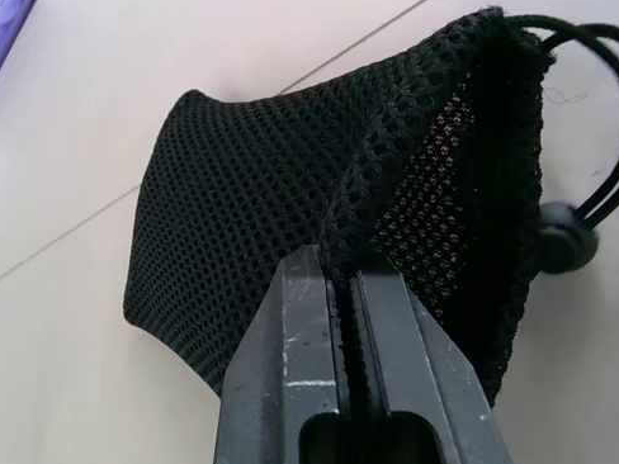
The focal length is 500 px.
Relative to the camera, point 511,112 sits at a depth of 4.2 inches.
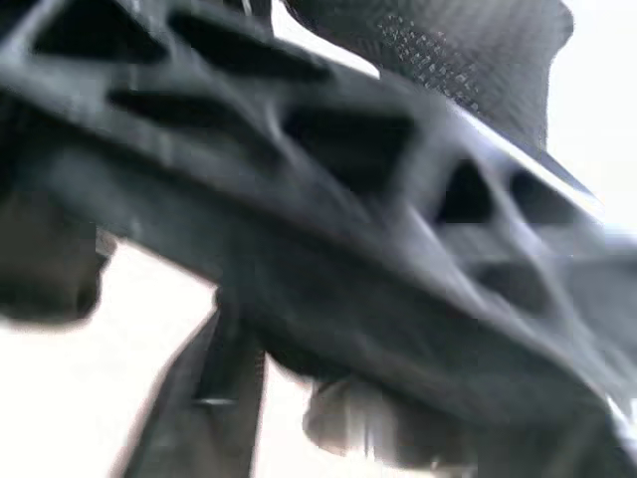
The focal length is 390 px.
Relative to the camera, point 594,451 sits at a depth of 2.5 inches.
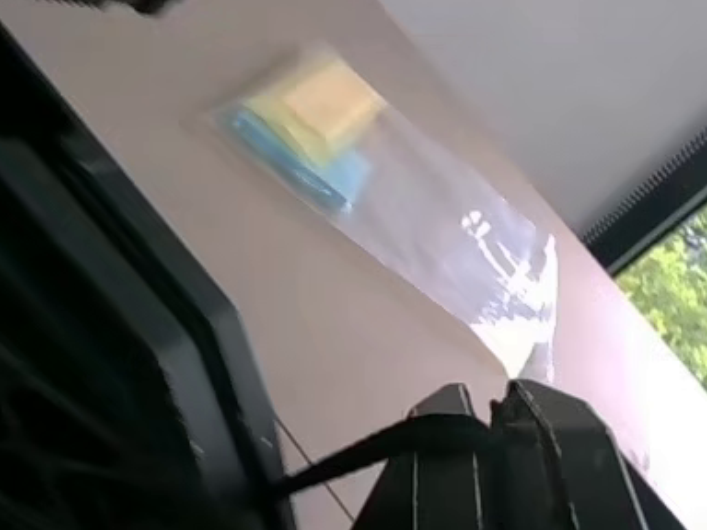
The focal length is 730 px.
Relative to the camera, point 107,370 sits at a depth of 2.9 inches.
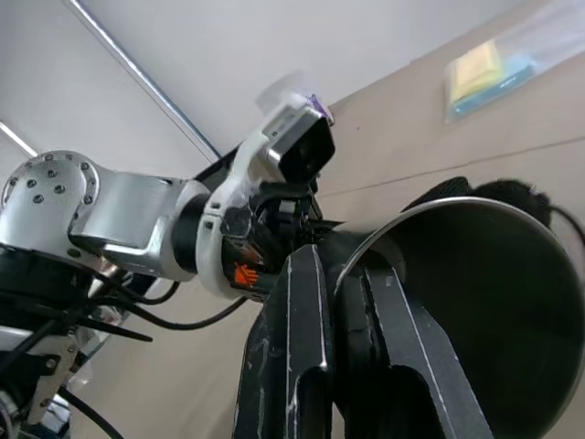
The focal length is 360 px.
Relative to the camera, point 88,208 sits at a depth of 8.6 inches.
